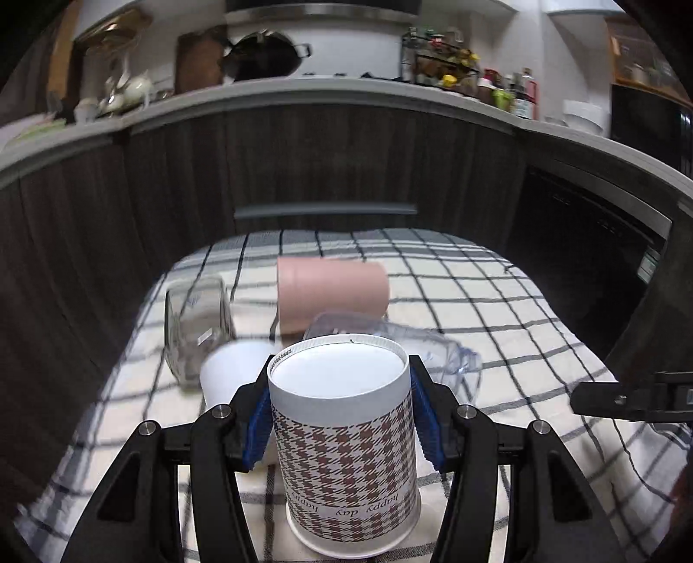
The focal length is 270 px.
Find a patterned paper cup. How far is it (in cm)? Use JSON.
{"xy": [340, 392], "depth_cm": 7.6}
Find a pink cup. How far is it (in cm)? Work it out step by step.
Position in the image: (314, 286)
Endpoints: (278, 295), (389, 295)
Size in the image = 389 - 278 = 111 px
Physical size ≈ 10.5 cm
Distance from the camera = focal length × physical size / size in the image = 270 × 10.5 / 111 = 25.5 cm
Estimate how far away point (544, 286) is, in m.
0.713
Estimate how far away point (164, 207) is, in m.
0.692
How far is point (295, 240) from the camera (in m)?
0.445
